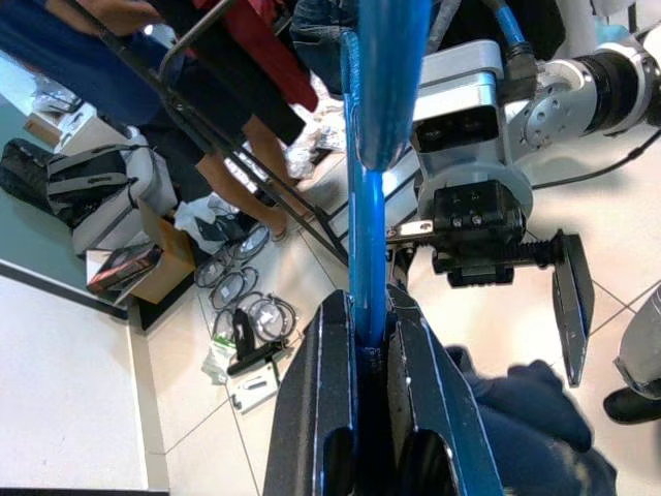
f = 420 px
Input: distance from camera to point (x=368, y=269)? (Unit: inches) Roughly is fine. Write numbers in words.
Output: three inches
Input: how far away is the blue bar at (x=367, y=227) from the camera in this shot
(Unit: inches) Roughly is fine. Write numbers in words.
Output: three inches
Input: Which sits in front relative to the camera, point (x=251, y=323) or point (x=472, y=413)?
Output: point (x=472, y=413)
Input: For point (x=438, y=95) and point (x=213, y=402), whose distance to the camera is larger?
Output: point (x=213, y=402)
